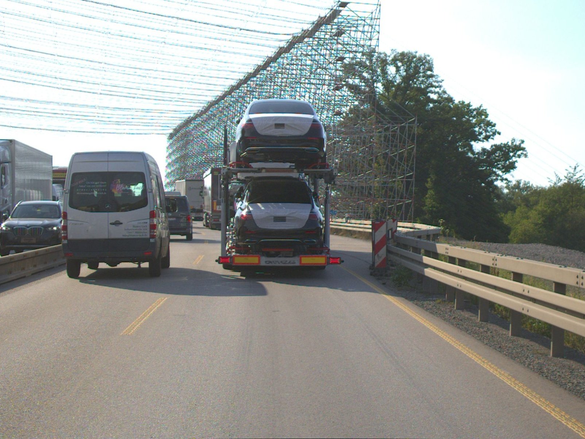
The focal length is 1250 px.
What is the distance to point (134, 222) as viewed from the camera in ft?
82.1

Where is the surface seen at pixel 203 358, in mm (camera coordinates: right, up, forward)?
(-889, -1382, 12586)

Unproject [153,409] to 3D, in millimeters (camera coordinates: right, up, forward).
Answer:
(-1038, -1416, 9404)

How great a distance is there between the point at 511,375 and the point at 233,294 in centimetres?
1061

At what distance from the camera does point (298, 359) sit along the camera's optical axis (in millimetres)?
12483

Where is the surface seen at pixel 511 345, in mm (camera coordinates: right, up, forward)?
(2469, -1407, 14111)

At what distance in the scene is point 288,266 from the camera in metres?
27.3

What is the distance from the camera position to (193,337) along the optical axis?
1462cm

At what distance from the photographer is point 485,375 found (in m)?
11.4

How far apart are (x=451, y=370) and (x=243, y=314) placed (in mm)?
6165

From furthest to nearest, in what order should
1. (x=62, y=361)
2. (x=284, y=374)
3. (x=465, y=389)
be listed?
(x=62, y=361) > (x=284, y=374) > (x=465, y=389)

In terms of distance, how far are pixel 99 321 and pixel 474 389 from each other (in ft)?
23.9

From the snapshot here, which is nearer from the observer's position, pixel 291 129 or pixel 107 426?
pixel 107 426

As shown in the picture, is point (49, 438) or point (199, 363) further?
point (199, 363)

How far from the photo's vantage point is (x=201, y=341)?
556 inches

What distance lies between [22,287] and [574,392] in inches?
578

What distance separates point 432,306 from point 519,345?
5227 mm

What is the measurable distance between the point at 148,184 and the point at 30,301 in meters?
5.74

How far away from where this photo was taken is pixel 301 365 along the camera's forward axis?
471 inches

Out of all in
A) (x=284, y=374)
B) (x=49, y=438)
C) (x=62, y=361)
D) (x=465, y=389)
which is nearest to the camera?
(x=49, y=438)

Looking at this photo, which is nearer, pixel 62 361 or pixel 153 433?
pixel 153 433

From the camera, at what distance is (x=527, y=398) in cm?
1007

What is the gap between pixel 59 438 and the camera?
829 centimetres
